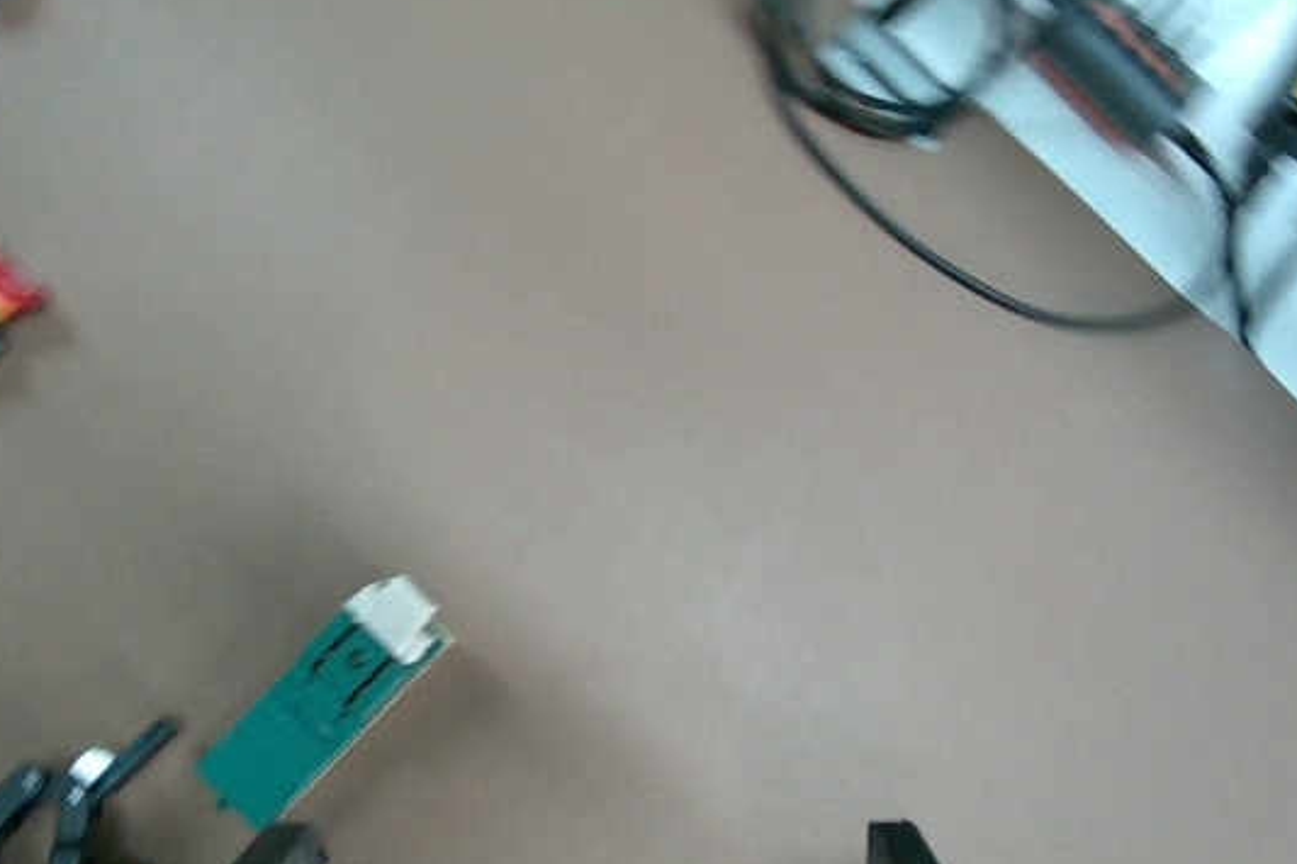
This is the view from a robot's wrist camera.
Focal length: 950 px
the switch - width (meters): 0.044
the switch maximum length (meters): 0.132
